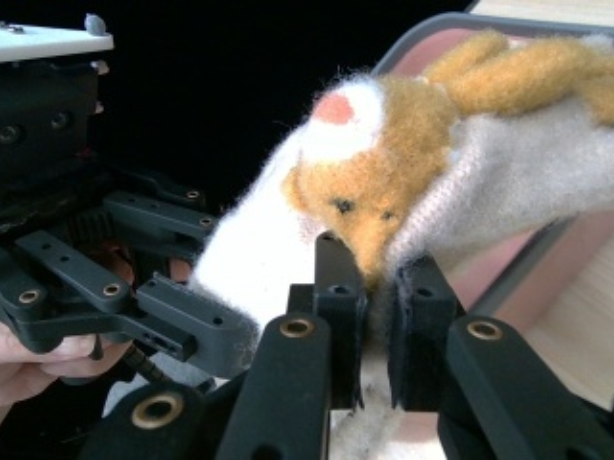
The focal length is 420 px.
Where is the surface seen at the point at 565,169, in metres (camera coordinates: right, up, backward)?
(0.056, 0.013, -0.087)

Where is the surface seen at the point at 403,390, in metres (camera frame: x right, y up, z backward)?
(0.018, -0.030, -0.077)

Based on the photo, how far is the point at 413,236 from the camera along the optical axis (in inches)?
3.55

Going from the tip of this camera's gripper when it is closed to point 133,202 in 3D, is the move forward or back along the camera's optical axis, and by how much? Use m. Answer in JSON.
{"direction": "forward", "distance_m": 0.064}

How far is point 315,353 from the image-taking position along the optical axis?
0.06 m

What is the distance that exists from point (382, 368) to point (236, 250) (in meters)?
0.06

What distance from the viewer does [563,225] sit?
190 mm

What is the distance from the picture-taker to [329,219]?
99mm

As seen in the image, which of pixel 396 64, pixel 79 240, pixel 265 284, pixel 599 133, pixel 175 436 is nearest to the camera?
pixel 175 436

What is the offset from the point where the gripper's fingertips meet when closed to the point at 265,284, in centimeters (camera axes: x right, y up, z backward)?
(-2.5, -0.9, -1.0)

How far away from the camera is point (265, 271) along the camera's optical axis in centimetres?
12.1

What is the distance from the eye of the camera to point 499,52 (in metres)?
0.10

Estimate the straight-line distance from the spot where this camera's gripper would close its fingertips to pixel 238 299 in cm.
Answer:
4.0

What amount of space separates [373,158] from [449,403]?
4.9cm

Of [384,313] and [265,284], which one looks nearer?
[384,313]

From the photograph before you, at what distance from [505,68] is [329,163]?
4.5cm

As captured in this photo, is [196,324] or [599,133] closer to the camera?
[599,133]

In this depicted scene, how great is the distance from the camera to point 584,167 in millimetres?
86

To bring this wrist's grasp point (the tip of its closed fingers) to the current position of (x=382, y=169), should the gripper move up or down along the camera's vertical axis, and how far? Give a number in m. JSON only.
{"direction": "up", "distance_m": 0.019}

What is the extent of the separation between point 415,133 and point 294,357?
5.4 centimetres

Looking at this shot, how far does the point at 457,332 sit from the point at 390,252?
29mm

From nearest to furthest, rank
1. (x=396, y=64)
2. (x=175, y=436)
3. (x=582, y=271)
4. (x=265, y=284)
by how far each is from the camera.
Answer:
(x=175, y=436)
(x=265, y=284)
(x=582, y=271)
(x=396, y=64)

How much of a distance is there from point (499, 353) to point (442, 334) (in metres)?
0.01

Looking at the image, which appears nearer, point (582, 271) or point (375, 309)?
point (375, 309)

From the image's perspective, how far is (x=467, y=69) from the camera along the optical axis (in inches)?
3.92

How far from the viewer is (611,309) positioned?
0.23 metres

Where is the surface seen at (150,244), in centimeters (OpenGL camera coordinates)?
(-6.7, -0.6, -18.1)
